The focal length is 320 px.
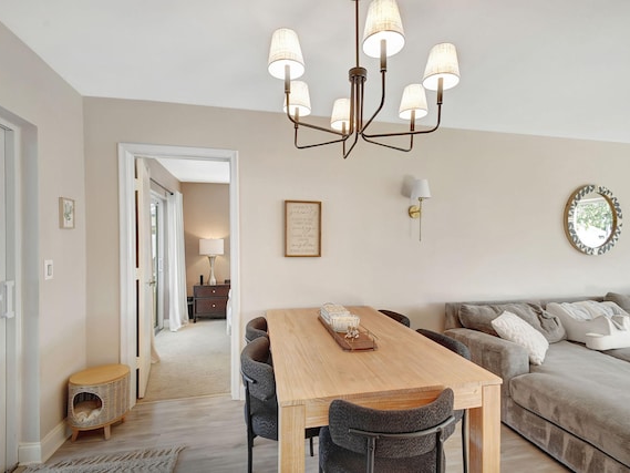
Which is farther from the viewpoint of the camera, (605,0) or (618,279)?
(618,279)

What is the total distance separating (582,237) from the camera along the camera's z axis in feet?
11.4

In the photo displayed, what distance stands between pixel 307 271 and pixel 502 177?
224 centimetres

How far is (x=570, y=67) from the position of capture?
2.07m

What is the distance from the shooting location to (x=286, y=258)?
9.28 feet

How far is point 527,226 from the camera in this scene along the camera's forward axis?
3.34 m

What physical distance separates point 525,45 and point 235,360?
3017 millimetres

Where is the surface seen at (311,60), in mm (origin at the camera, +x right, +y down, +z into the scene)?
(-20, -1098, 2000)

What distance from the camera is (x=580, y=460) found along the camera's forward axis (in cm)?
181

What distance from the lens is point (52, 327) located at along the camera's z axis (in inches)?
82.3

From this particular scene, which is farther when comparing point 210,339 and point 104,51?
point 210,339

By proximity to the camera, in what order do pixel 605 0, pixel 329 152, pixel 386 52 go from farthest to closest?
pixel 329 152 > pixel 605 0 > pixel 386 52

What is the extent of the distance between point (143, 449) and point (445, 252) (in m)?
2.90

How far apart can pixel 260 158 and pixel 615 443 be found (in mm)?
2901

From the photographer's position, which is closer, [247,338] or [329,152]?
[247,338]

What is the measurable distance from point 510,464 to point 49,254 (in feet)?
10.4

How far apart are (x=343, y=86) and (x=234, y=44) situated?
2.78 feet

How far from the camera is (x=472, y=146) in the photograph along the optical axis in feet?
10.5

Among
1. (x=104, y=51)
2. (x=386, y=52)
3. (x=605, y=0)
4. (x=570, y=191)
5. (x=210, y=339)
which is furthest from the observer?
(x=210, y=339)

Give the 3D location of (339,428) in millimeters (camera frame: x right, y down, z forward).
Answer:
(86, 677, 1133)

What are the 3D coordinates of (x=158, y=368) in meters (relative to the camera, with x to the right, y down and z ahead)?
(-1.67, 1.41, 3.47)

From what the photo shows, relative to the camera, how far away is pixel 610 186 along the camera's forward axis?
3588 mm

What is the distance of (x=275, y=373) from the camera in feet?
4.65
